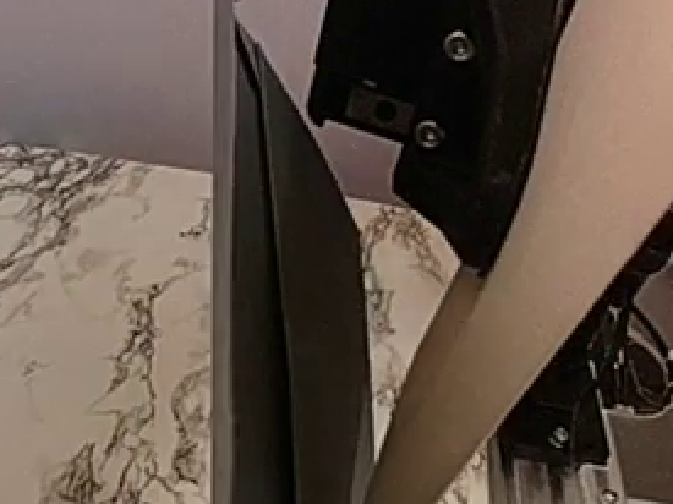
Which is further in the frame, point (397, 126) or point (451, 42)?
point (397, 126)

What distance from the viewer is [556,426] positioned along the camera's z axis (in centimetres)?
47.2

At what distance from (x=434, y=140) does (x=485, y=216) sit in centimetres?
5.6

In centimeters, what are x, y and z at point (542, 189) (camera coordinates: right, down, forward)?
(3.0, -0.9, 11.8)

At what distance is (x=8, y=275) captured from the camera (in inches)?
19.92

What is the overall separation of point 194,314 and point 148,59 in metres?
0.271

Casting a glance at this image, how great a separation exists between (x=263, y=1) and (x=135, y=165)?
16.7 cm

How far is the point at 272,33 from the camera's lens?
65.7 cm

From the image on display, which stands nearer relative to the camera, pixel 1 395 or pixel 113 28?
pixel 1 395

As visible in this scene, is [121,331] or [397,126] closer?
[397,126]

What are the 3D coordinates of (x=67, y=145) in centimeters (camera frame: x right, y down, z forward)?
(-24.2, -10.0, 71.9)

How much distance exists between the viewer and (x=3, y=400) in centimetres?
41.7

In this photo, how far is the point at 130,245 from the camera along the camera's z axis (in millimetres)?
554

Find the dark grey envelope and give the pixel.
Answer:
[290,419]

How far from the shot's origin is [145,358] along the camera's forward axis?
466 mm

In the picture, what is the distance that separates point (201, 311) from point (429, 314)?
15.1cm

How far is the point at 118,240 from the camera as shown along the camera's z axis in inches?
21.87

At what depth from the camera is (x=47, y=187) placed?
0.598 metres
